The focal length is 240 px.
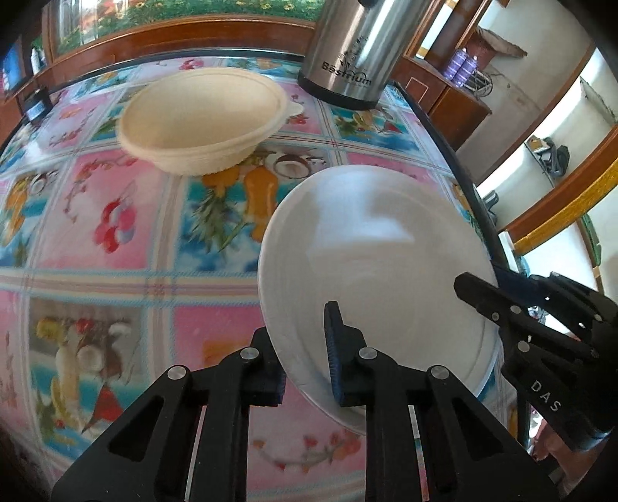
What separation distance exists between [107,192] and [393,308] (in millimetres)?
240

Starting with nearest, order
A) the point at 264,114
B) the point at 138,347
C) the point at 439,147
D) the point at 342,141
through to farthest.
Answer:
the point at 138,347, the point at 264,114, the point at 342,141, the point at 439,147

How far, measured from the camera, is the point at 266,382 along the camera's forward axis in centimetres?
6.9

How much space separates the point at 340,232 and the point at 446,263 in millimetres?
80

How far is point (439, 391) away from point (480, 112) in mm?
1531

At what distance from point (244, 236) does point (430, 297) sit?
0.444 ft

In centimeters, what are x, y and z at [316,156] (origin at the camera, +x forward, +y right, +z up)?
(21.2, 0.9, 9.0)

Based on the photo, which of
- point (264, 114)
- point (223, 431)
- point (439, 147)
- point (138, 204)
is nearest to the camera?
point (223, 431)

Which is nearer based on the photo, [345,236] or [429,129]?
[345,236]

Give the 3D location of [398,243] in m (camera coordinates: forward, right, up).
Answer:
(0.155, 0.063, 0.006)

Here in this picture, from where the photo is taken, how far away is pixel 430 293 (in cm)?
14.9

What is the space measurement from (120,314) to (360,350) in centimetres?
14.1

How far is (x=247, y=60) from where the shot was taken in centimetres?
28.5

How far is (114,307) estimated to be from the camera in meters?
0.113

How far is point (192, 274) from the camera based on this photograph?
0.138 metres

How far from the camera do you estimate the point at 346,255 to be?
0.148m

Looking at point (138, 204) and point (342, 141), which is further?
point (342, 141)

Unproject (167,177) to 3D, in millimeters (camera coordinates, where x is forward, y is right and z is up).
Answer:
(162, -112, 60)

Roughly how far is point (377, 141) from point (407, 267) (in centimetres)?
17.6

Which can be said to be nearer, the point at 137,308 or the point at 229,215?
the point at 137,308

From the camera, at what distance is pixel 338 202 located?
0.135m

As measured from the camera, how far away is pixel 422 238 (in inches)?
5.98

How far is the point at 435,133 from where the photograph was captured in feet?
1.036
